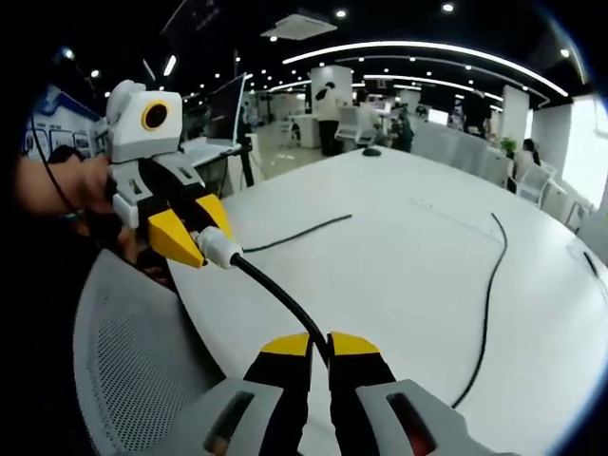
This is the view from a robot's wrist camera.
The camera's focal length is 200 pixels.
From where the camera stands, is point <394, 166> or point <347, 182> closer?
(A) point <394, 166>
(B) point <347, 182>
B

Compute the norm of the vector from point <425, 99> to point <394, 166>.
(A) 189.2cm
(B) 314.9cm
B

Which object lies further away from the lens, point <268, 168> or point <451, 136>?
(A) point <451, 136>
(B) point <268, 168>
B

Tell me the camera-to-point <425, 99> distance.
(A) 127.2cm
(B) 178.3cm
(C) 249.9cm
C

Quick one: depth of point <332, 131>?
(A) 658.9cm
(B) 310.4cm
B

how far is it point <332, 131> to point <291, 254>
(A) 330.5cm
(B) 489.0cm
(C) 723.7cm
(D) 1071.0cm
A

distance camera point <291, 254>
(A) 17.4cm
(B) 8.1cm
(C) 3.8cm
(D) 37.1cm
D

